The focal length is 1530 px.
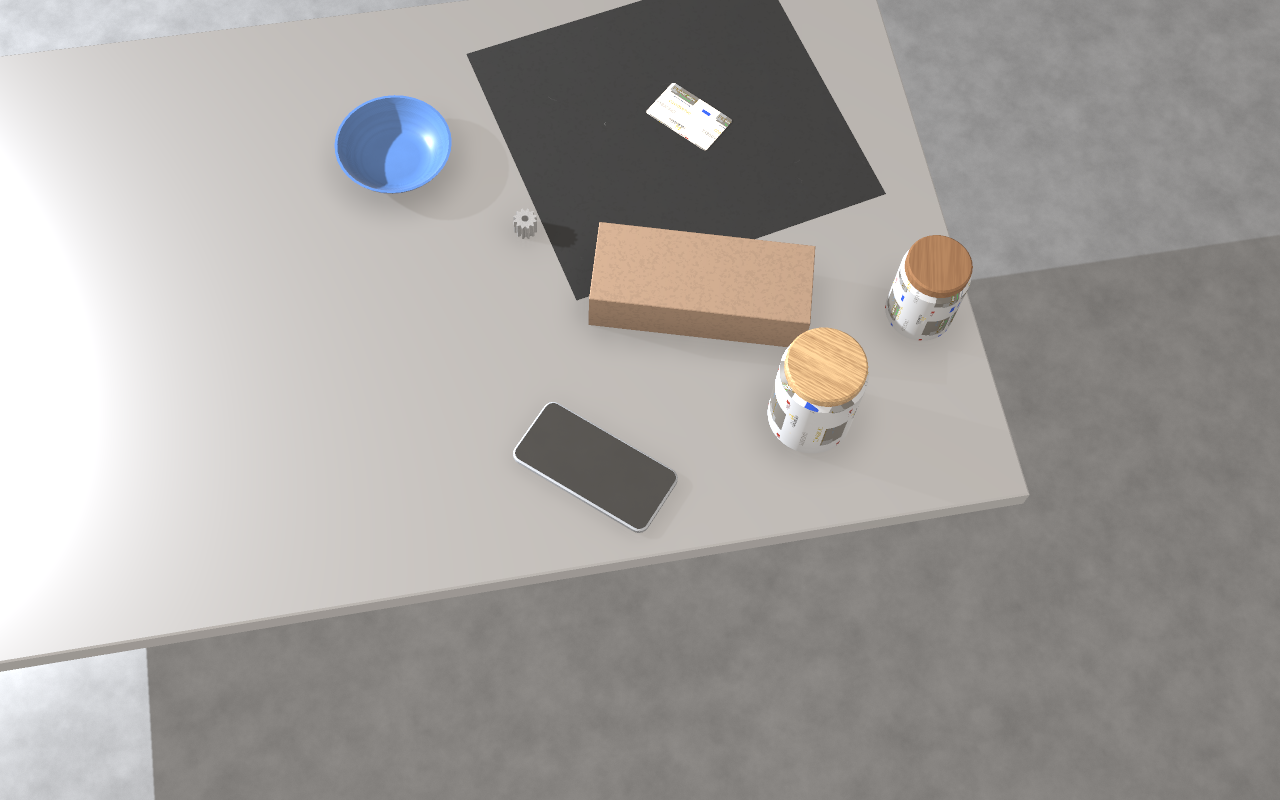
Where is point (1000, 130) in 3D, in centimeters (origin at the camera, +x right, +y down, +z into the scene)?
(59.1, -44.2, 251.0)

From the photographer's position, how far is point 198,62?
1771 millimetres

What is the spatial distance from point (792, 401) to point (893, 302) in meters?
0.20

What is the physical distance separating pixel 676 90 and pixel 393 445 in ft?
1.78

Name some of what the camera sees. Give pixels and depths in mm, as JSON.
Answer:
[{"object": "gear", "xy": [525, 223], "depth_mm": 1673}, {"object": "jar", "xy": [929, 287], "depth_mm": 1560}]

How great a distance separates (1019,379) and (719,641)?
62.2 cm

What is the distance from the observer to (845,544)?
7.217ft

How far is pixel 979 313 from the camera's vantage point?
2366 millimetres

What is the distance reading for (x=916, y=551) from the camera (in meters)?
2.20

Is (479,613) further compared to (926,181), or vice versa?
(479,613)

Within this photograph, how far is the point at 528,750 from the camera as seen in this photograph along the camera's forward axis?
2.06m

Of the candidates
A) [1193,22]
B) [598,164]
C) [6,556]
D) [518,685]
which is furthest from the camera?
[1193,22]

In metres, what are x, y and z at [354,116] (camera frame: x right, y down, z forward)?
(-0.320, -0.318, 1.715)

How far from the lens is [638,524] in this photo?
1.55 meters

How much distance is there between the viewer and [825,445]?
1.58 meters

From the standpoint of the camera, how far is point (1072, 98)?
8.341 ft

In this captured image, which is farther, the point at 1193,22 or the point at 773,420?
the point at 1193,22

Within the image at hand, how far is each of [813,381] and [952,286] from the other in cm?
19.3
